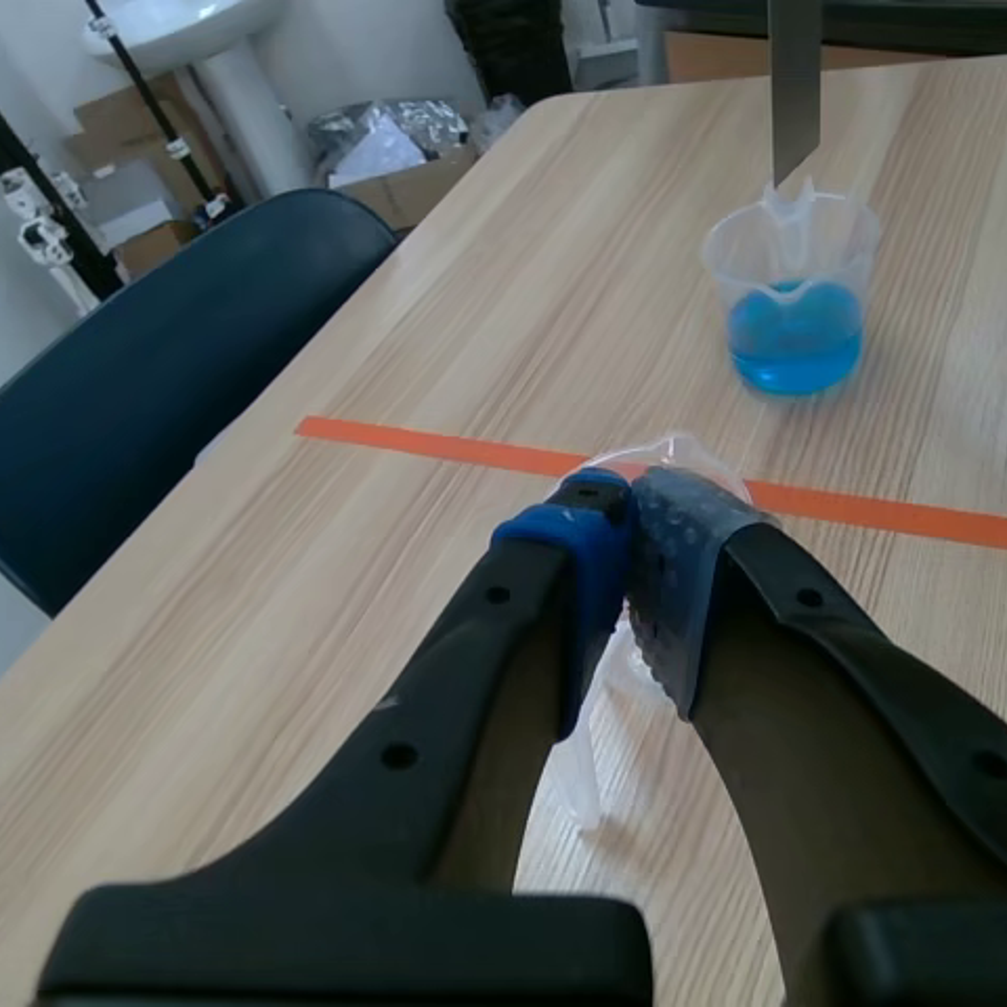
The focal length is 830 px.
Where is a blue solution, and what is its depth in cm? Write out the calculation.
Position in the image: (798, 347)
Opposite edges: (730, 344), (862, 334)
Span in pixels = √((862 − 730)² + (344 − 334)²) = 132 px
Real span ≈ 7.3 cm
Distance = focal length × real span / span in pixels = 830 × 7.3 / 132 = 45.9 cm
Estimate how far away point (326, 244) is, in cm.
73.9
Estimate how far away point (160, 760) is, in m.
0.43
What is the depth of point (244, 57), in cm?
215.6
